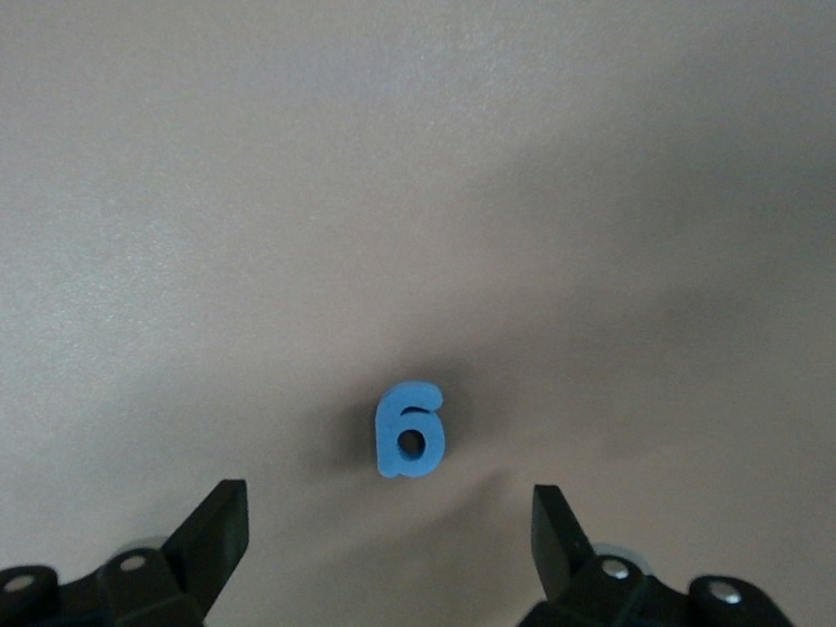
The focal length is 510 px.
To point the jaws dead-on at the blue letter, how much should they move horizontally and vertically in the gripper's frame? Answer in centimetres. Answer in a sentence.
Lining up the fingers on the blue letter means moving them 0.6 centimetres to the right and 2.6 centimetres up.
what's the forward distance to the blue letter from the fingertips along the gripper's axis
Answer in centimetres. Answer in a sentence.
The approach-axis offset between the TCP and the blue letter is 1.0 centimetres.
